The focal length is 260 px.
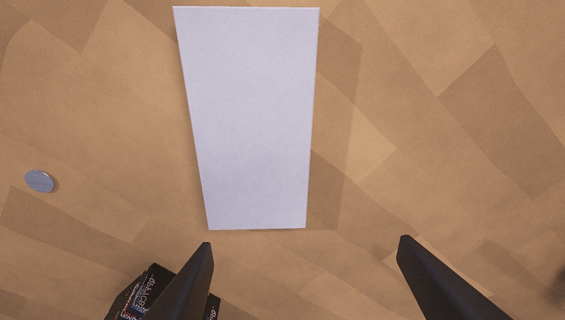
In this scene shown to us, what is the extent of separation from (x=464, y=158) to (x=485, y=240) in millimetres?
94

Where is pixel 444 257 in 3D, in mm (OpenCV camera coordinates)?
(147, 88, 236)

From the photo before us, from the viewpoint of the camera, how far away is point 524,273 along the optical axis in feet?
0.826

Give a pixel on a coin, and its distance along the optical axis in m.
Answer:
[39,181], 0.181 m

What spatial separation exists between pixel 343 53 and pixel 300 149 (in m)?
0.061

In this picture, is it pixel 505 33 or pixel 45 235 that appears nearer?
pixel 505 33

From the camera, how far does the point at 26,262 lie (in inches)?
8.64

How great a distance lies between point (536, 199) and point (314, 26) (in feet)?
0.746

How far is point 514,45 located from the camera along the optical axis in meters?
0.154

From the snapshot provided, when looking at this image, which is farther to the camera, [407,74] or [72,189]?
[72,189]

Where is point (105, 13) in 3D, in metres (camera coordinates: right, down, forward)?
(-0.094, -0.077, 0.138)

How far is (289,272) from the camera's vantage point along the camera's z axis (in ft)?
0.780

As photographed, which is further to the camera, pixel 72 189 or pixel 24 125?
pixel 72 189

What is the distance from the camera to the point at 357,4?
0.141 m

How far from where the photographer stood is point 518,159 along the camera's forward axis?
0.191 m

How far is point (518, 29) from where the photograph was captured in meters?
0.150

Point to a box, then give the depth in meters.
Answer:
(250, 110), 0.143 meters

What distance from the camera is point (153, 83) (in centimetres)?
15.6

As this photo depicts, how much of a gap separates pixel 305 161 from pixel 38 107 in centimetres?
16.6
